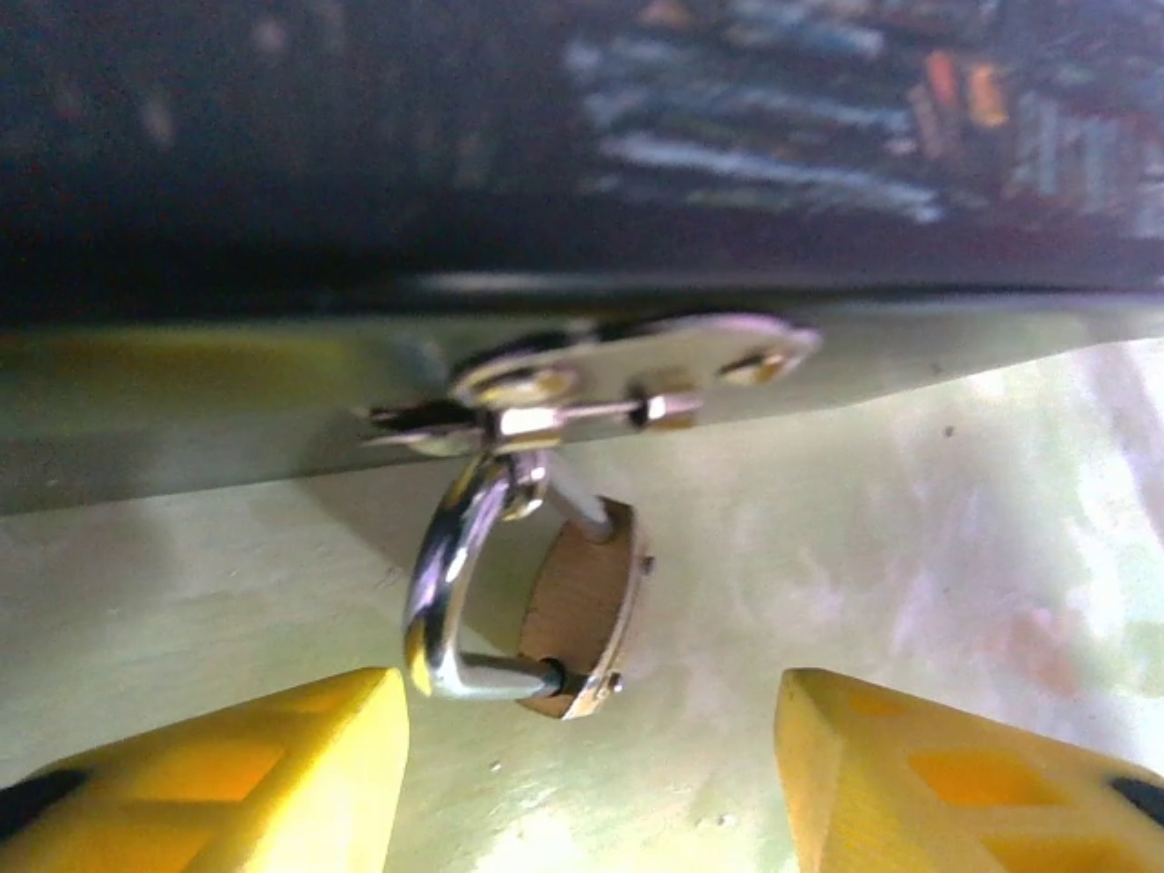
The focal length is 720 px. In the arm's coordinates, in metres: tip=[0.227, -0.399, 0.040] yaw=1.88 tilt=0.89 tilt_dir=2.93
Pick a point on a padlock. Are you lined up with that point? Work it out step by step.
Padlock: at (579, 610)
Where the gripper would land, going straight down: (543, 653)
Error right in the picture ≈ 0.005 m
Error up in the picture ≈ 0.007 m
Picture right, in the arm's axes = (cos(yaw), sin(yaw)) = (cos(1.88), sin(1.88)) = (-0.304, 0.953)
Picture up, in the arm's axes = (-sin(yaw), cos(yaw)) = (-0.953, -0.304)
Move = error right · picture right + error up · picture up = 0.005 · (-0.304, 0.953) + 0.007 · (-0.953, -0.304) = (-0.008, 0.003) m
Target = tip + move = (0.227, -0.399) + (-0.008, 0.003) = (0.219, -0.396) m
Distance to move = √((-0.008)² + 0.003²) = 0.009 m
Lined up (within 0.02 m)? 0.009 < 0.02, so yes
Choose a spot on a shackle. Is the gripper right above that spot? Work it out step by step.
Shackle: at (444, 581)
Where the gripper would land, going straight down: (543, 653)
Error right in the picture ≈ -0.023 m
Error up in the picture ≈ 0.010 m
Picture right, in the arm's axes = (cos(yaw), sin(yaw)) = (cos(1.88), sin(1.88)) = (-0.304, 0.953)
Picture up, in the arm's axes = (-sin(yaw), cos(yaw)) = (-0.953, -0.304)
Move = error right · picture right + error up · picture up = -0.023 · (-0.304, 0.953) + 0.010 · (-0.953, -0.304) = (-0.003, -0.025) m
Target = tip + move = (0.227, -0.399) + (-0.003, -0.025) = (0.224, -0.424) m
Distance to move = √((-0.003)² + (-0.025)²) = 0.025 m
Lined up (within 0.02 m)? 0.025 ≥ 0.02, so no
